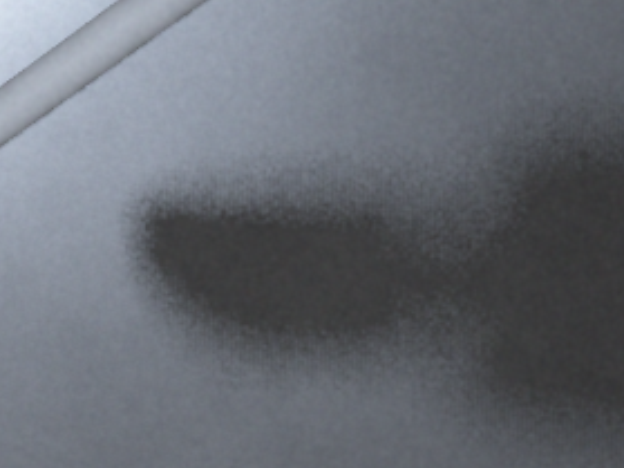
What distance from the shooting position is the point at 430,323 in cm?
22.5

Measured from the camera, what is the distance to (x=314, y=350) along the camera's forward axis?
225 mm

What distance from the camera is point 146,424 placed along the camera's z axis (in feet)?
0.751

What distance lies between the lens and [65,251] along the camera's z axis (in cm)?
20.7

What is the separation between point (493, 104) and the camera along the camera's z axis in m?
0.203

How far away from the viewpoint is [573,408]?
239mm

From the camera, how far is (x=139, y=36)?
0.181 m

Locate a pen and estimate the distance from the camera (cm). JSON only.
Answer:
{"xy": [30, 95], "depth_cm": 18.2}

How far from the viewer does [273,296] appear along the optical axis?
0.217 meters
